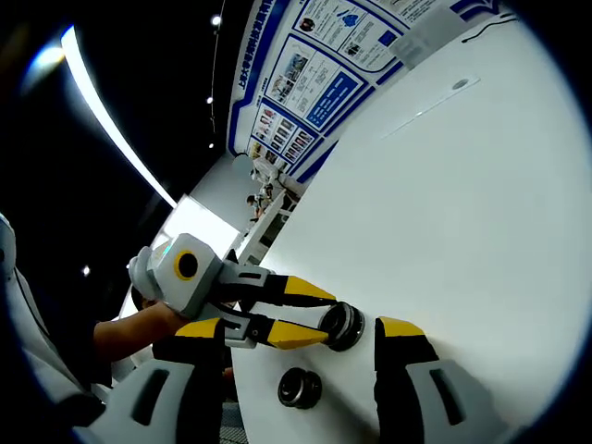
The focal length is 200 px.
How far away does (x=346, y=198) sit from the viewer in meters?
0.362

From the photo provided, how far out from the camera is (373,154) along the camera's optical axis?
0.375 meters

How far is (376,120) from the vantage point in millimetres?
535

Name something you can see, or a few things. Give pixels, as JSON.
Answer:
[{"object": "ring", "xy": [354, 326]}]

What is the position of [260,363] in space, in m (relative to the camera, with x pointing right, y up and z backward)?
(-0.058, -0.197, -0.234)

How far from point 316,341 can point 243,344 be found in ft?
0.214

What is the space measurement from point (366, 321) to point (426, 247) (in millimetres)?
78

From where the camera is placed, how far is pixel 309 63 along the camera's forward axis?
1605 mm

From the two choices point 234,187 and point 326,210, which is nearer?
point 326,210

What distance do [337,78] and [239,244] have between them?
11.613 feet

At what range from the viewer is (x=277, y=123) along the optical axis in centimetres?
273.3

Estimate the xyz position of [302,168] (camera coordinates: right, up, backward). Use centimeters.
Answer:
(4.2, 112.6, -352.3)

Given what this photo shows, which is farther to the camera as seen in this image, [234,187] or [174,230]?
[234,187]

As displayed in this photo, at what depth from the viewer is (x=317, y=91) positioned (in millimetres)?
1929

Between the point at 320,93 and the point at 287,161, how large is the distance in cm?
168.0

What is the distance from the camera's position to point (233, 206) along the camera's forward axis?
4.136m

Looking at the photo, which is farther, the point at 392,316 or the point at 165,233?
the point at 165,233

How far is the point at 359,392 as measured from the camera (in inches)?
3.80
